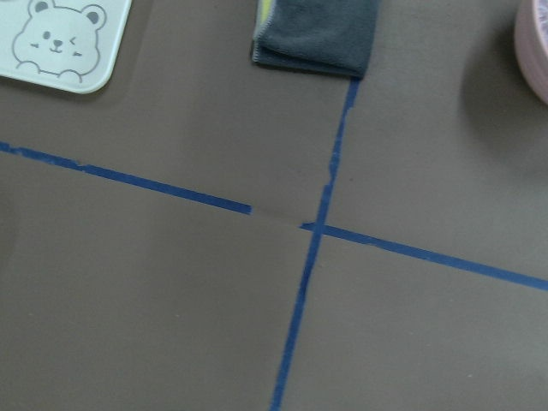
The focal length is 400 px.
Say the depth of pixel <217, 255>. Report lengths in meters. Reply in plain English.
Pixel <217, 255> appears at a camera distance of 0.413 m.
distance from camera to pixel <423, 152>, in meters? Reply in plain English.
The camera sees pixel <423, 152> at a depth of 0.411 m.
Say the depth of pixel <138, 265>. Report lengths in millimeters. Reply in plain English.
In camera coordinates, pixel <138, 265> has a depth of 417 mm.
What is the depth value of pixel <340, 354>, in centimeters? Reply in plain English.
Pixel <340, 354> is at a depth of 39.7 cm.
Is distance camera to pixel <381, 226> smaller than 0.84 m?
yes
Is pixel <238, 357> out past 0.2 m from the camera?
yes
